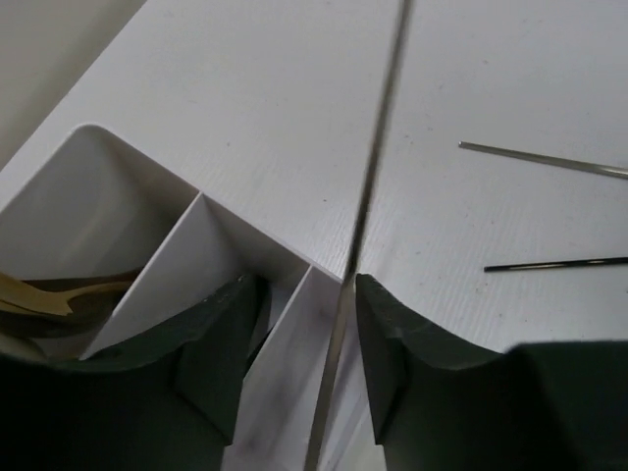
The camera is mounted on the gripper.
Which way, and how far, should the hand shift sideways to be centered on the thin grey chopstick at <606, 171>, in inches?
right: 8.4
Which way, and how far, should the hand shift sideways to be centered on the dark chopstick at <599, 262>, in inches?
right: 7.4
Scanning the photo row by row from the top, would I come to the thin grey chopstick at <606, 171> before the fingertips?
yes
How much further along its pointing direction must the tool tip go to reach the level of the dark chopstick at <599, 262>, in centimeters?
6.2
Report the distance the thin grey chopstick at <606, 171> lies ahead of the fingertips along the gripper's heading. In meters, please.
0.127
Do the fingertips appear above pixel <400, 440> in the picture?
yes
